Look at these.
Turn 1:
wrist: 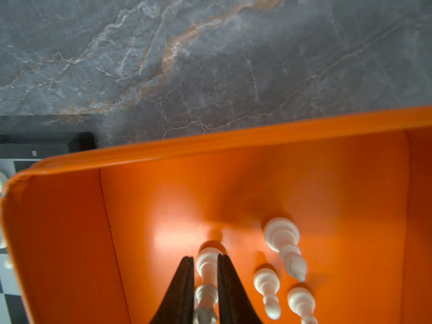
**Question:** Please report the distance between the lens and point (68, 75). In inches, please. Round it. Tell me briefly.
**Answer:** From the lens, point (68, 75) is about 4 inches away.

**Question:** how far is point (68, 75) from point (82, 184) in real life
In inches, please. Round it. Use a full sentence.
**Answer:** A straight line from point (82, 184) to point (68, 75) would be 3 inches long.

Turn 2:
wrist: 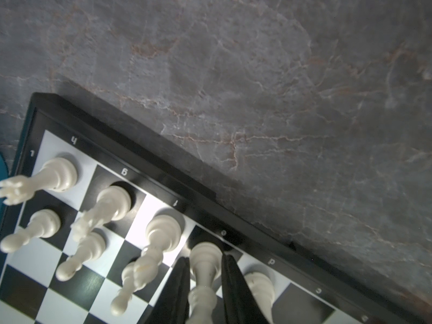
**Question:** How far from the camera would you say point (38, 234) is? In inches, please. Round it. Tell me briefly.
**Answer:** Point (38, 234) lies at roughly 4 inches from the camera.

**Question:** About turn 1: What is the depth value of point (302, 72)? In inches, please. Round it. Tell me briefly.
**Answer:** The distance from the camera to point (302, 72) is 4 inches.

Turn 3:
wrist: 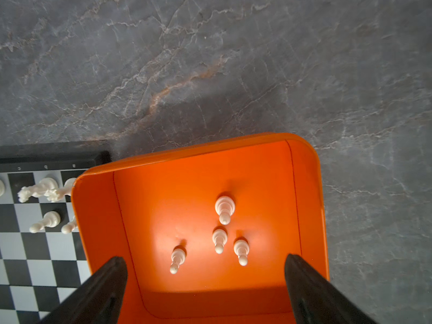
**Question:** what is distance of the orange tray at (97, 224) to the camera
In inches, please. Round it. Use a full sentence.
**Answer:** The distance between the lens and the orange tray at (97, 224) is 6 inches.

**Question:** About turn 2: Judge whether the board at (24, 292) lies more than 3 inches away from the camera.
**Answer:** Yes

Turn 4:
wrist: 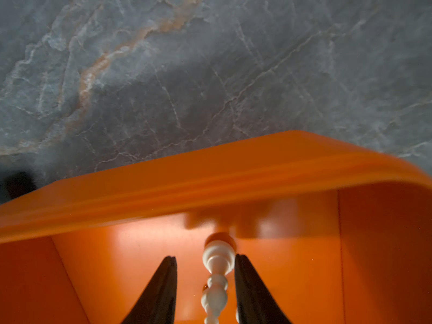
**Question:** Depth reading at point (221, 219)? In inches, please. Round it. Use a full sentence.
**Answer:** The estimated depth of point (221, 219) from the camera is 4 inches.

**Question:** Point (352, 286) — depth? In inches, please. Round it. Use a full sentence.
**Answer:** The estimated depth of point (352, 286) from the camera is 4 inches.

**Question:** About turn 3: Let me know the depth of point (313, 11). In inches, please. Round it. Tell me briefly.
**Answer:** From the lens, point (313, 11) is about 6 inches away.

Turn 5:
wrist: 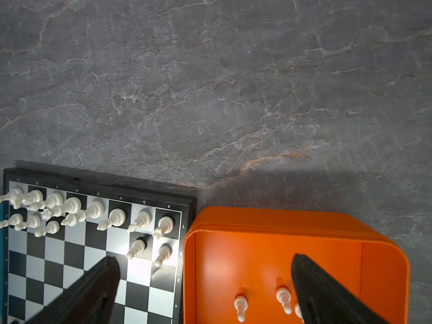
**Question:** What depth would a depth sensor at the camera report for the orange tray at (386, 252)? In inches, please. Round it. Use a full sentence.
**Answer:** The orange tray at (386, 252) is at a depth of 7 inches.

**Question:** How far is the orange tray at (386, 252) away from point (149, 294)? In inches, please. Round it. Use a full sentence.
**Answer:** The direct distance between the orange tray at (386, 252) and point (149, 294) works out to 10 inches.

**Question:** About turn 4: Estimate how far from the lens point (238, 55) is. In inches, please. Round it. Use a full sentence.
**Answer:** As far as I can tell, point (238, 55) is 3 inches from the camera.

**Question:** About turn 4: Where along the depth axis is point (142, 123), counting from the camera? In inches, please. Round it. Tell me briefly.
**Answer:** The z-distance from the camera to point (142, 123) is 4 inches.

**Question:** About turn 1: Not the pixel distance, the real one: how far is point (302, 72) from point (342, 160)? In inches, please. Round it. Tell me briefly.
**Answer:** The Euclidean distance from point (302, 72) to point (342, 160) measures 2 inches.

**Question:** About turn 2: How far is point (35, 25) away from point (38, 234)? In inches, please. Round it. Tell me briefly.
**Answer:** distance from point (35, 25) to point (38, 234) is roughly 4 inches

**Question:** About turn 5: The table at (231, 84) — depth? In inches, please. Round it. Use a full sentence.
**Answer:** The estimated depth of the table at (231, 84) from the camera is 8 inches.

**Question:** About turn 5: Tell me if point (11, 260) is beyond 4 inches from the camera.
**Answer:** Yes

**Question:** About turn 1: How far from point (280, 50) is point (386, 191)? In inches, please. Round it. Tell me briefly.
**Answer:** Point (386, 191) and point (280, 50) sit about 4 inches from each other.

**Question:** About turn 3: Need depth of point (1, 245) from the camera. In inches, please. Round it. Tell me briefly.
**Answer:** The range from the camera to point (1, 245) is 8 inches.

